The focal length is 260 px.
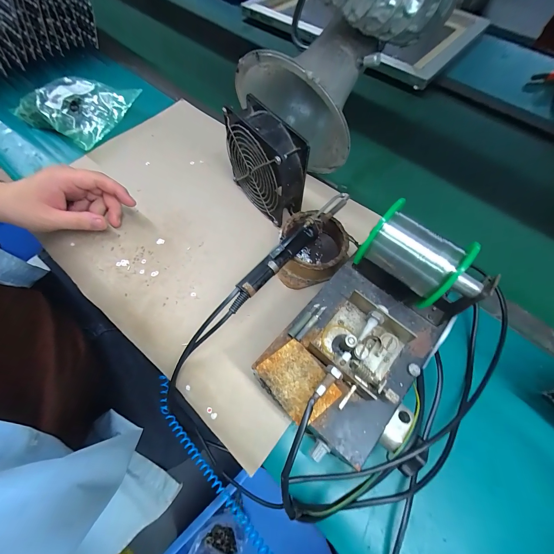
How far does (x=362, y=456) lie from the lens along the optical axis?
7.86 inches

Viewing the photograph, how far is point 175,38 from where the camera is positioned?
68.3cm

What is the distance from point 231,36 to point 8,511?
91.0 cm

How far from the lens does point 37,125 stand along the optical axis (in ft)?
1.503

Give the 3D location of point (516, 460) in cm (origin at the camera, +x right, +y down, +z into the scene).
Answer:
(24.1, 18.4, 26.5)

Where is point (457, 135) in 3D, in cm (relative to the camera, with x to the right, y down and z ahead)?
(36.5, -28.6, 53.0)

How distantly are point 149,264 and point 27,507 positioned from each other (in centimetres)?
24.2

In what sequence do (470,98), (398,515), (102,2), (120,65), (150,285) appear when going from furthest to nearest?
1. (102,2)
2. (120,65)
3. (470,98)
4. (150,285)
5. (398,515)

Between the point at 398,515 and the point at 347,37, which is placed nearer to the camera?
the point at 398,515

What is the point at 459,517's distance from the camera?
248mm

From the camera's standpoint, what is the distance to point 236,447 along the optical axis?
0.262 meters

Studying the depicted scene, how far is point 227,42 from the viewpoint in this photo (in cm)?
66.6

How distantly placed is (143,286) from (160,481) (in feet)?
1.035

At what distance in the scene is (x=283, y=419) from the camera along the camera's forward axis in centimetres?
26.9

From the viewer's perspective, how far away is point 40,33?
0.503 m

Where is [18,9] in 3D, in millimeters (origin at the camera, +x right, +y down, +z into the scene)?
(-465, -482, 474)

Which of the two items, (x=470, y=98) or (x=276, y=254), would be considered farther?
(x=470, y=98)

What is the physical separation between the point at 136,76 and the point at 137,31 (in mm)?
331

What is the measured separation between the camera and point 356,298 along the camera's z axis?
0.249 meters

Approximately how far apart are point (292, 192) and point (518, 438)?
0.363m

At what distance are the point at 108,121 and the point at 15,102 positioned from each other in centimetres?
24.5

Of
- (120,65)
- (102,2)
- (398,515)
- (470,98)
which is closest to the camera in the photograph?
(398,515)

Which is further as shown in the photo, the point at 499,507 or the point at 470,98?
the point at 470,98
